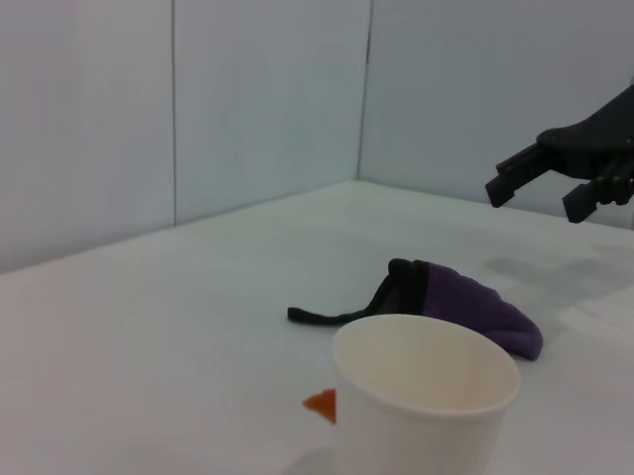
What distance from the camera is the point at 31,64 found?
1.575ft

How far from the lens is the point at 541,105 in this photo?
2.612ft

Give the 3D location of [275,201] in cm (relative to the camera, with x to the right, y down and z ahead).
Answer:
(-4.5, -5.1, 78.5)

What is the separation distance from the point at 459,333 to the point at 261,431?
11.8cm

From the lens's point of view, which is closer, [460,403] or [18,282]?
[460,403]

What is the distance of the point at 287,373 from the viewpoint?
1.216 feet

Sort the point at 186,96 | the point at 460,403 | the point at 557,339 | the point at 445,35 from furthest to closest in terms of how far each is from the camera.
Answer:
the point at 445,35 > the point at 186,96 > the point at 557,339 > the point at 460,403

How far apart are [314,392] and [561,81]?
60.5 cm

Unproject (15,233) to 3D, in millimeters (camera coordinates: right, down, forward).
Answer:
(-243, -6, 502)

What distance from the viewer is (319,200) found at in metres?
0.810

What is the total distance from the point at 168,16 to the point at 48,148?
0.176m

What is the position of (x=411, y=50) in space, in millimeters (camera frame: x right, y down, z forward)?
(145, -271, 866)

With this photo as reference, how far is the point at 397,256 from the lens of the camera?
0.604m

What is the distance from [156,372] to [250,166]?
40.8cm

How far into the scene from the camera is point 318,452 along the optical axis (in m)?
0.301

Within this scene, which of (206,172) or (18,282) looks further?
(206,172)

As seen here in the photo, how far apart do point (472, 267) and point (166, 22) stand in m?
0.376

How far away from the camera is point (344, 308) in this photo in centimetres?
47.4

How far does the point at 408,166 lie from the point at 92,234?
1.655 feet

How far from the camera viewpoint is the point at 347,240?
64.3 centimetres

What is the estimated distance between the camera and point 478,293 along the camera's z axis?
1.402 ft

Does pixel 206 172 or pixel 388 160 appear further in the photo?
pixel 388 160

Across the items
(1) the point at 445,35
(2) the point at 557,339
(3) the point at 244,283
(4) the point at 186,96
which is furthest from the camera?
(1) the point at 445,35
